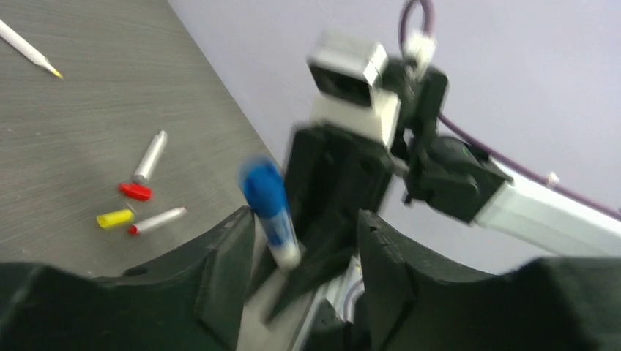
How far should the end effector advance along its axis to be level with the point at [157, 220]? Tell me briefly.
The point at [157, 220]: 11.3 cm.
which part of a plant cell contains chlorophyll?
the chloroplasts
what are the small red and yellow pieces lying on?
a grey wood-look tabletop
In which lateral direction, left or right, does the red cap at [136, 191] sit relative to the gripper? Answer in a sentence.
For the red cap at [136, 191], it's left.
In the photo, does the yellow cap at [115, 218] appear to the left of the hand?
yes
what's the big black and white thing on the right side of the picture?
a robot arm
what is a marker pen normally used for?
writing or drawing
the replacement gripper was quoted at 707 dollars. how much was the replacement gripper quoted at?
the replacement gripper was quoted at 707 dollars.
